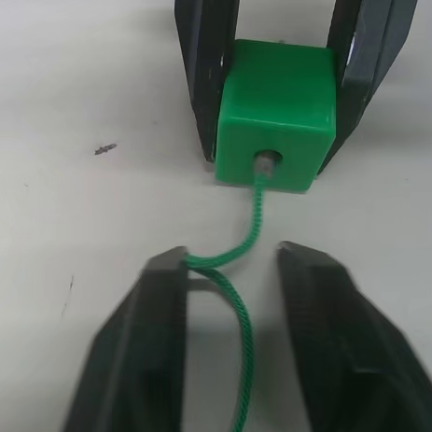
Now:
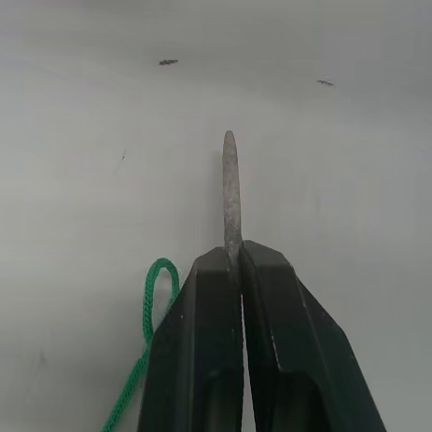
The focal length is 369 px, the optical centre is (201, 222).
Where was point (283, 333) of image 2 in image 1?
on the gripper
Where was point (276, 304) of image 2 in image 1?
on the gripper
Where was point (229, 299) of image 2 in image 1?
on the gripper
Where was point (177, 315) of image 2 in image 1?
on the gripper
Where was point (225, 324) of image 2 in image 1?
on the gripper
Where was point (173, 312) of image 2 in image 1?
on the gripper
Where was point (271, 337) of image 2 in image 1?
on the gripper
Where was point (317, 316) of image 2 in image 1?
on the gripper
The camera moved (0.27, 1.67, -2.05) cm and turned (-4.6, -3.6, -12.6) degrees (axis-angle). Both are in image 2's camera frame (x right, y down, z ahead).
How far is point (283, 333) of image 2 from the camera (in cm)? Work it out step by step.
Same point in image 1: it moves with the camera, so can't triangulate
Estimated depth ≈ 6.3 cm
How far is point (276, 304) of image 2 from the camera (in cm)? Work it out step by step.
Same point in image 1: it moves with the camera, so can't triangulate
Estimated depth ≈ 6.7 cm
